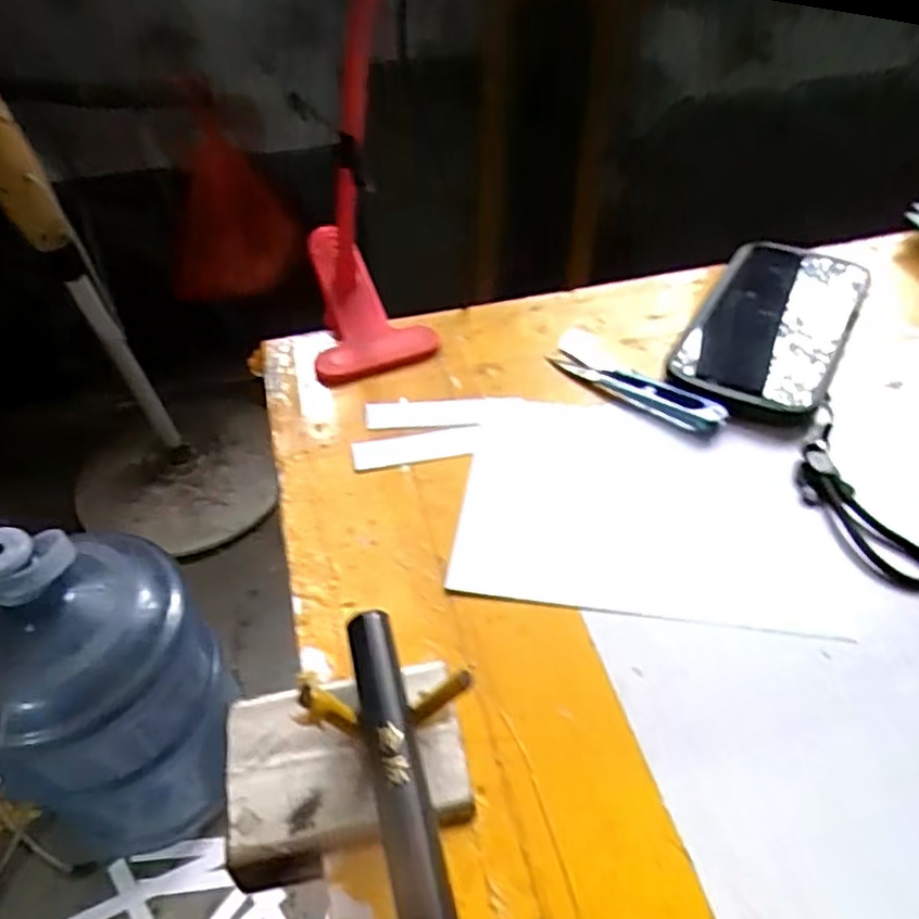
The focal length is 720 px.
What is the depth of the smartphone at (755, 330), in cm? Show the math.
Edges: (796, 248), (732, 409)
True size parallel to the image plane ~ 10.2 cm
Size in the image = sqrt((796 - 732)**2 + (409 - 248)**2) = 173 px
Distance = focal length * true size / size in the image = 720 * 10.2 / 173 = 42.5 cm
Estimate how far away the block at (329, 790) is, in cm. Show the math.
Edges: (227, 804), (466, 755)
True size parallel to the image plane ~ 8.2 cm
Size in the image = sqrt((466 - 227)**2 + (804 - 755)**2) = 244 px
Distance = focal length * true size / size in the image = 720 * 8.2 / 244 = 24.2 cm
